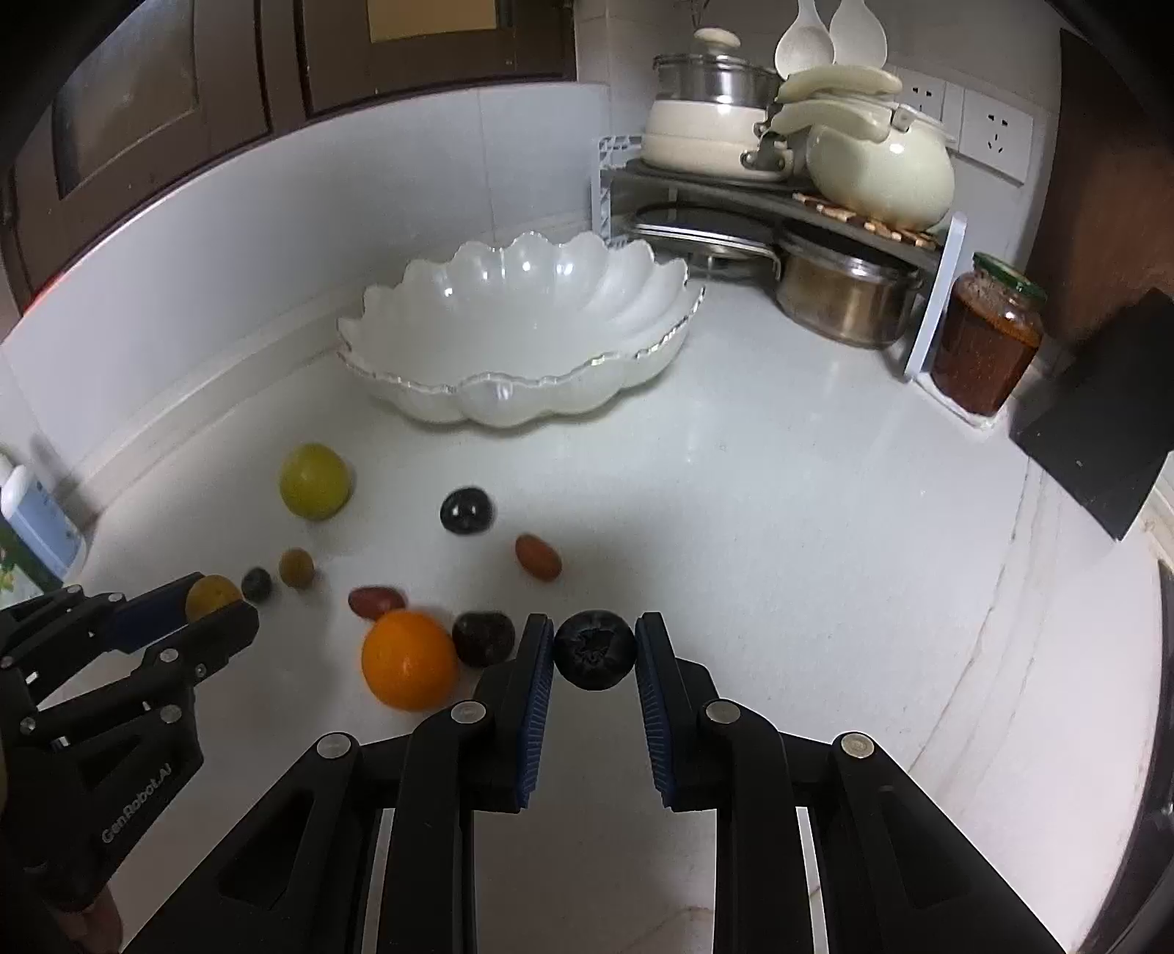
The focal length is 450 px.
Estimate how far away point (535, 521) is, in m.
0.250
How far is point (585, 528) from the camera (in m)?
0.246
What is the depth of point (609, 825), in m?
0.147
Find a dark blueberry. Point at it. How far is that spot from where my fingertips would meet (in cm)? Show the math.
Where the fingertips would meet: at (597, 628), depth: about 12.9 cm
Dark blueberry: at (593, 643), depth: about 11.2 cm
Forward = object depth - fingertip depth = 11.2 - 12.9 = -1.7 cm
Right of the fingertips: about -0.1 cm
Down from the fingertips: about -0.1 cm
Total distance = sqrt(forward^2 + right^2 + down^2) = sqrt((-1.7)^2 + (-0.1)^2 + (-0.1)^2) = 1.7 cm
